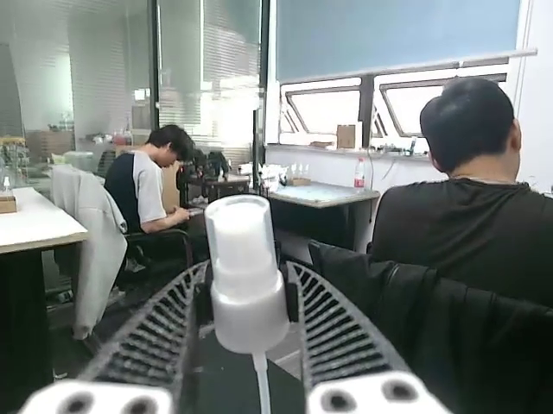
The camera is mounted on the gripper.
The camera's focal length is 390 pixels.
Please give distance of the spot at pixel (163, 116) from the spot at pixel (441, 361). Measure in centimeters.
It comes to 239.2 cm.
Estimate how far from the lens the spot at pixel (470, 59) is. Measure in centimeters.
I'd say 190.7 cm.
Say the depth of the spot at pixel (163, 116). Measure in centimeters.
Estimated at 263.3 cm.
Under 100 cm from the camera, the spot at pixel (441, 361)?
Yep
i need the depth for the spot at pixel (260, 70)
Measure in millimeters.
Roughly 2896 mm from the viewpoint.
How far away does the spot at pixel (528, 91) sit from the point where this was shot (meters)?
It's roughly 1.746 m from the lens.
